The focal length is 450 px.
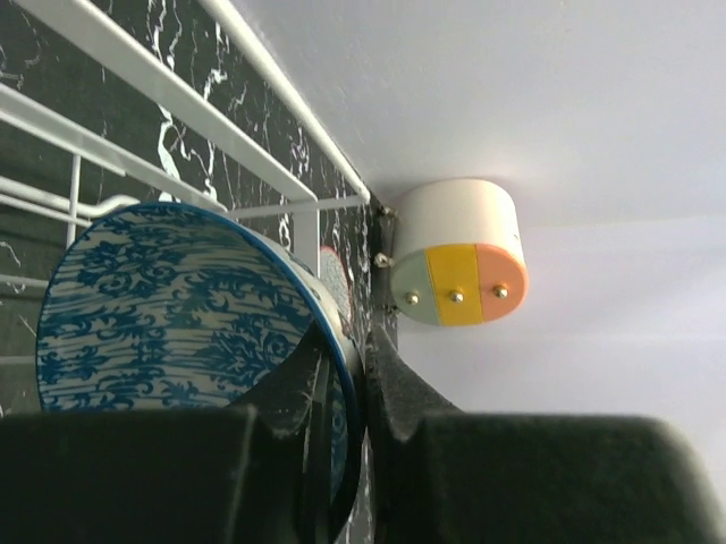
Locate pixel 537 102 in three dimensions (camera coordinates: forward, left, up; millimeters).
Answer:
(560, -232, 219)

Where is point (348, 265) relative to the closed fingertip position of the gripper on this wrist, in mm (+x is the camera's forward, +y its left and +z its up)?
(493, 7, 32)

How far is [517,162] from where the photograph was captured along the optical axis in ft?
2.322

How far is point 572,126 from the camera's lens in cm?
61.1

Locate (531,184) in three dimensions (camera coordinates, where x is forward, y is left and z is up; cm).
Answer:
(78.2, -31.2, 16.0)

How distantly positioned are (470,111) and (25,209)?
0.518m

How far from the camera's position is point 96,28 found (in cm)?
10.7

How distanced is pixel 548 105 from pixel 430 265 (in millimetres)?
293

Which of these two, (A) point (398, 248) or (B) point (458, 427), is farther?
(A) point (398, 248)

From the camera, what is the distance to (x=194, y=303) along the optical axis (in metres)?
0.162

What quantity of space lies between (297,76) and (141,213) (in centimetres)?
40.0

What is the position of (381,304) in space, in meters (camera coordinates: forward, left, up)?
(0.822, -0.050, -0.054)

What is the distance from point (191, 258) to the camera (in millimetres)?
155

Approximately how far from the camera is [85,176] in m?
0.224

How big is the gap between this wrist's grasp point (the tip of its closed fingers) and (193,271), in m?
0.059

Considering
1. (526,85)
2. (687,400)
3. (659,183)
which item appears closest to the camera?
(526,85)

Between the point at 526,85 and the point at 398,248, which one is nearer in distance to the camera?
the point at 526,85

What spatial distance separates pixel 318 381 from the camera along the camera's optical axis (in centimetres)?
9.1

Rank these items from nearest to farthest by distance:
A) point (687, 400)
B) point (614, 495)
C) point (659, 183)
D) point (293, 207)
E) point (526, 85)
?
point (614, 495)
point (293, 207)
point (526, 85)
point (659, 183)
point (687, 400)

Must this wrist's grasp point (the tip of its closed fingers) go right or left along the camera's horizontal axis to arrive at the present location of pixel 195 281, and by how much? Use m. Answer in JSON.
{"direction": "left", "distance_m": 0.055}

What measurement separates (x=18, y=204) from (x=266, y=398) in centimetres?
17.7

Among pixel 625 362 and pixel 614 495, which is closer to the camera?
pixel 614 495

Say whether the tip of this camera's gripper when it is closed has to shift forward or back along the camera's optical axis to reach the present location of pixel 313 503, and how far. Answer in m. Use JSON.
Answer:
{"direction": "back", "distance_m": 0.086}

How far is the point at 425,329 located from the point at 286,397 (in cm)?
91.9

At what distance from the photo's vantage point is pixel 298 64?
0.468 meters

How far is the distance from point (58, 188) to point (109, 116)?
0.058 meters

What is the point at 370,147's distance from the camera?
0.658 m
